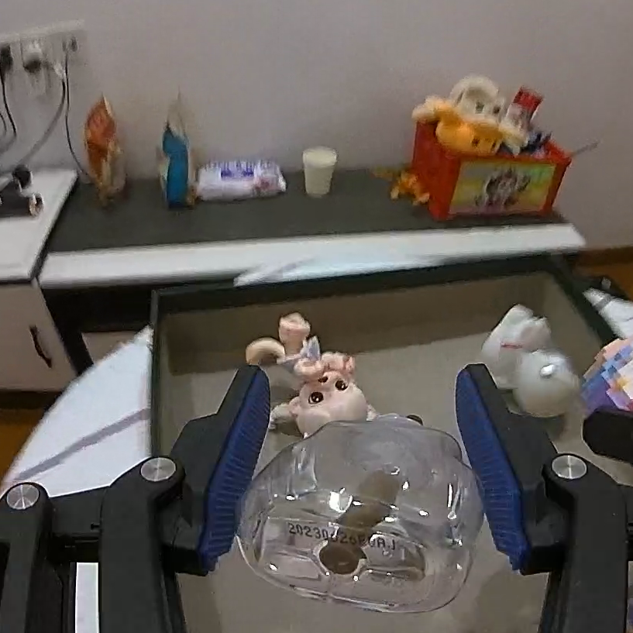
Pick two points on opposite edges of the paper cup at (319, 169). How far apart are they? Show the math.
Real size ≈ 11.2 cm
Opposite edges: (319, 146), (319, 196)
Size in the image = 196 − 146 = 50 px
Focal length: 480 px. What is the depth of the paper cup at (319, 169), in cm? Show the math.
Distance from the camera = focal length × real size / size in the image = 480 × 11.2 / 50 = 107.5 cm
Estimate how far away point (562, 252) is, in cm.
103.4
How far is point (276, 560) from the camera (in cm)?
9.2
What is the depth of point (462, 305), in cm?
34.0
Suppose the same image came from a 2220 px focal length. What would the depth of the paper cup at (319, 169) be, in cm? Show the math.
Distance from the camera = focal length × real size / size in the image = 2220 × 11.2 / 50 = 497.3 cm
